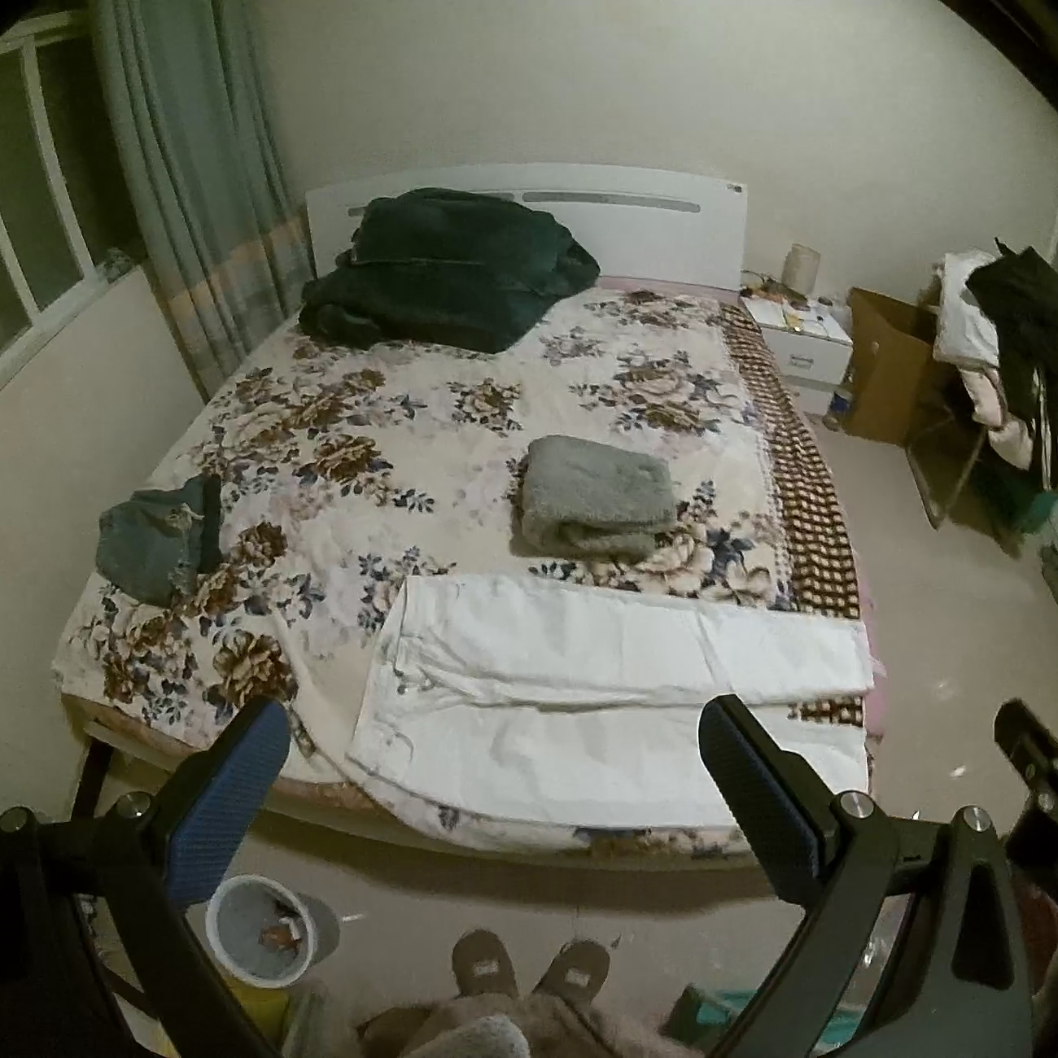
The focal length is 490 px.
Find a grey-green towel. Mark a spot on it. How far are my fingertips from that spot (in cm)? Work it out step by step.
Where the fingertips would meet: at (487, 674), depth ≈ 13.1 cm
Grey-green towel: at (590, 501), depth ≈ 79.5 cm
Ahead = object depth - fingertip depth = 79.5 - 13.1 = 66.4 cm
Right of the fingertips ≈ 16.8 cm
Down from the fingertips ≈ -10.8 cm
Total distance = √(ahead² + right² + down²) = √(66.4² + 16.8² + (-10.8)²) = 69.3 cm
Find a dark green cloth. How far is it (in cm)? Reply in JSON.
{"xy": [440, 266], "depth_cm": 127.5}
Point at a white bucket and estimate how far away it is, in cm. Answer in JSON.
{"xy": [246, 905], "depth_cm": 76.3}
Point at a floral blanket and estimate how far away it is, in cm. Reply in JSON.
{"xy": [373, 468], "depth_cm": 101.6}
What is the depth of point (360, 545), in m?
0.90
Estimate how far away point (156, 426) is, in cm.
134.8
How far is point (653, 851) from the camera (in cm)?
59.1
